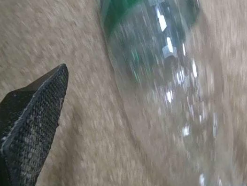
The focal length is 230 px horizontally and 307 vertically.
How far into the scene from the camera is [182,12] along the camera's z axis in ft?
0.39

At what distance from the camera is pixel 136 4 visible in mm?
119

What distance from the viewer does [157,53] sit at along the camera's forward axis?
11.9cm

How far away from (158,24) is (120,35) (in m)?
0.02

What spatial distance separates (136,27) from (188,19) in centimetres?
2.9

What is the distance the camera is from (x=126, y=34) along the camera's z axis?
0.408ft

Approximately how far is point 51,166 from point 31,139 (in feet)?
0.18

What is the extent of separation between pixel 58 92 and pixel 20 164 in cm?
3.4

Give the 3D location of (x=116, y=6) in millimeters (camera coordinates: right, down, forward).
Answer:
(-4, -36, 126)

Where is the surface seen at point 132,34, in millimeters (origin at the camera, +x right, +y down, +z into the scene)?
(5, -24, 122)

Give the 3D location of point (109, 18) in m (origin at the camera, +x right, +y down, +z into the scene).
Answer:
(-0.008, -0.033, 0.132)

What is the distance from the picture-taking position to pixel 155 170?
14.8cm

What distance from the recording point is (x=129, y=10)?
0.396 ft

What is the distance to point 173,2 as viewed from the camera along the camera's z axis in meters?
0.12

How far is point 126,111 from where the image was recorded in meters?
0.15

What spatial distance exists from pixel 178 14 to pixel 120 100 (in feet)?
0.21

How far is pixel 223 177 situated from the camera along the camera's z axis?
15.0 cm
